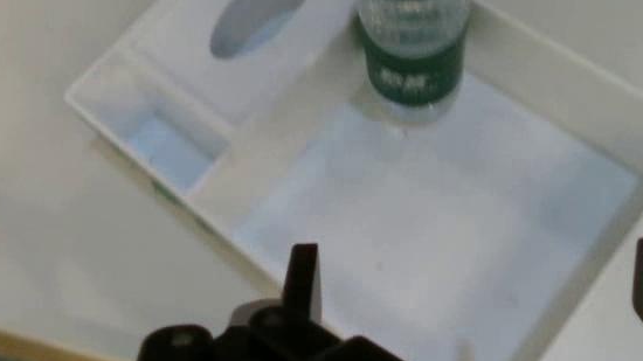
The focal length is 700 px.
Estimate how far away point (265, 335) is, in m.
0.123
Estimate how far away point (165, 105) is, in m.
0.449
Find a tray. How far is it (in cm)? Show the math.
Location: (467, 228)
Edge pixels: (157, 4), (594, 277)
Size in pixels = sqrt((594 - 157)^2 + (277 - 4)^2) = 515 px
Actual size ≈ 31.2 cm
Distance = focal length * actual size / size in pixels = 700 * 31.2 / 515 = 42.4 cm
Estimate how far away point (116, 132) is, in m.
0.474
